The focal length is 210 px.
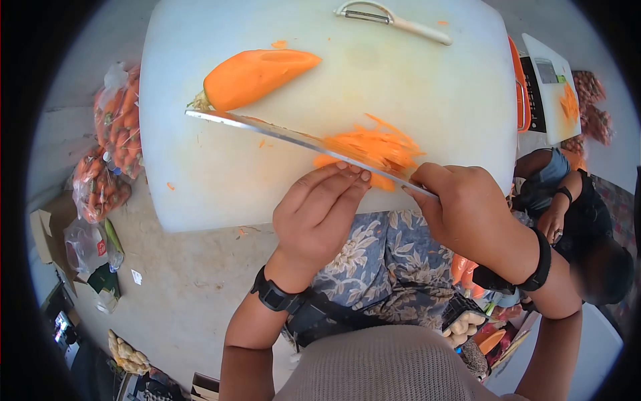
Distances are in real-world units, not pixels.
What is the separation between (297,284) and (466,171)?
213 mm

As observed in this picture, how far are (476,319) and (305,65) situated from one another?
3.916ft

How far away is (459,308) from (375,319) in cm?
71.1

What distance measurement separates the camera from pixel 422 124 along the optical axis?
0.210 metres

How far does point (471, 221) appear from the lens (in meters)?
0.132

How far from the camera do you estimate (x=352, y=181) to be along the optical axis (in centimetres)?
19.1

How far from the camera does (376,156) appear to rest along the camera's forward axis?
7.78 inches

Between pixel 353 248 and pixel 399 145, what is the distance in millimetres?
144

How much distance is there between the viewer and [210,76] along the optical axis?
0.392ft

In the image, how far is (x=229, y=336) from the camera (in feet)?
0.784

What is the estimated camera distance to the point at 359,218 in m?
0.258

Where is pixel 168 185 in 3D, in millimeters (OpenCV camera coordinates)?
(-206, -33, 184)

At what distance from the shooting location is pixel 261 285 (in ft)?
0.748

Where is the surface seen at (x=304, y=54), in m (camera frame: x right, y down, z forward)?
(-0.033, -0.150, 0.151)

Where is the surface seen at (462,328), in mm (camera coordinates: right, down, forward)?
(587, 549, 727)

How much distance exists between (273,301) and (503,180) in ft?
1.281

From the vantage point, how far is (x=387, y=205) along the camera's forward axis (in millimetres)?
268
